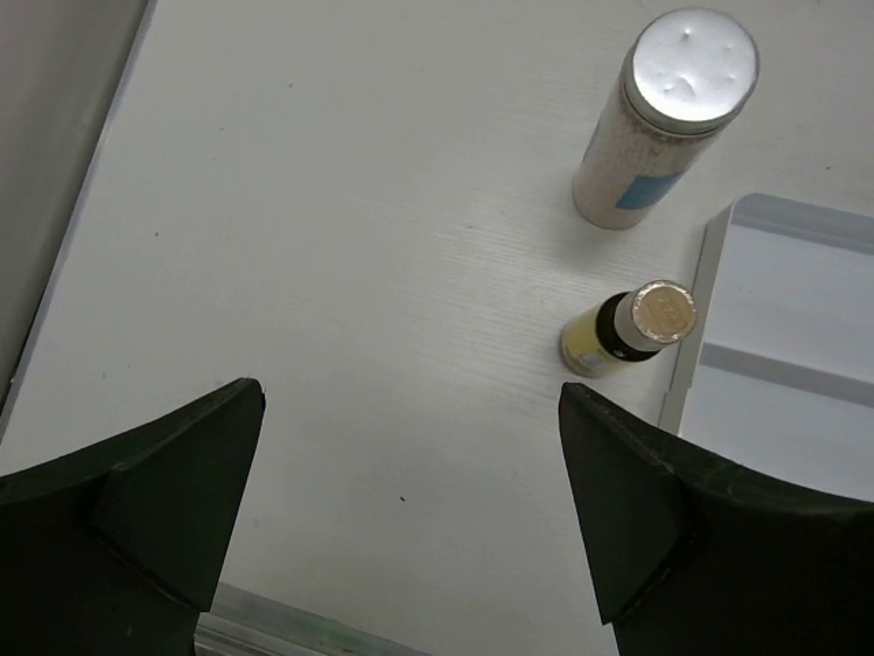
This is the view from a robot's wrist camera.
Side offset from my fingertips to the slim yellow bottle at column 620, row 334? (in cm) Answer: right 9.5 cm
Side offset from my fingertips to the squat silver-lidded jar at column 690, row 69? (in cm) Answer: right 12.4 cm
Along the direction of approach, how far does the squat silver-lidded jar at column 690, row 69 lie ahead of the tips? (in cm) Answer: 16.4 cm
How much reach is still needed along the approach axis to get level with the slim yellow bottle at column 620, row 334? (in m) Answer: 0.076 m
